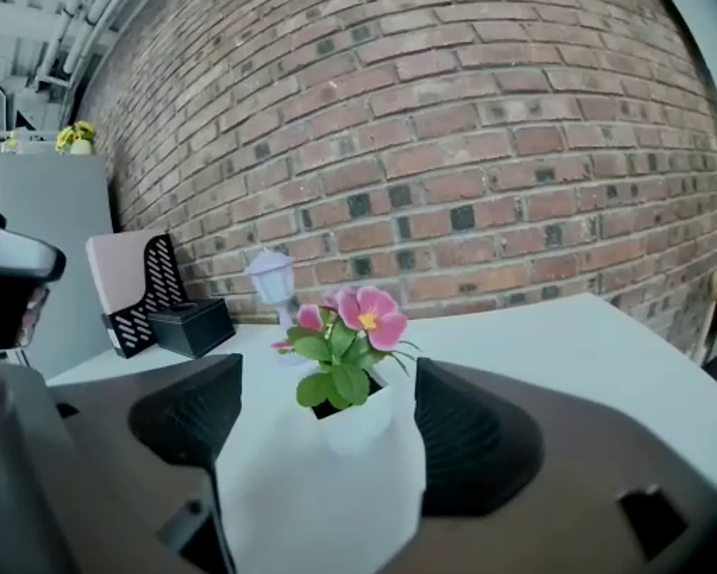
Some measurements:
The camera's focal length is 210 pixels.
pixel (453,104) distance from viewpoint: 27.9cm.
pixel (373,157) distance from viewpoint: 34.1cm.
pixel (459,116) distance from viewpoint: 28.6cm.
